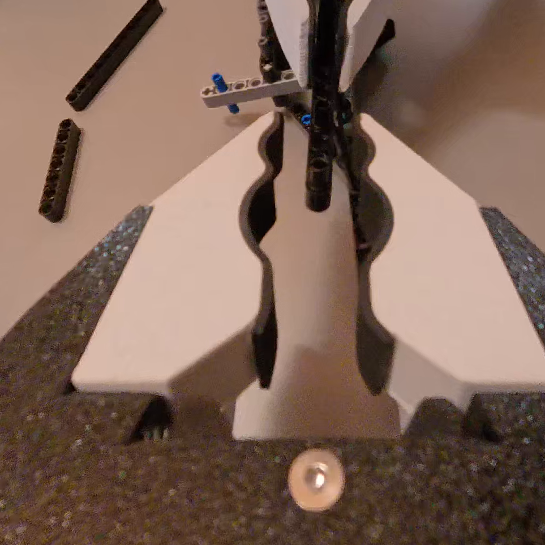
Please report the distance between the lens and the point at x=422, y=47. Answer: about 0.221 metres
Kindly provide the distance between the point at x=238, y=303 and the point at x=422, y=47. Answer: about 0.209 metres
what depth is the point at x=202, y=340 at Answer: about 0.074 metres
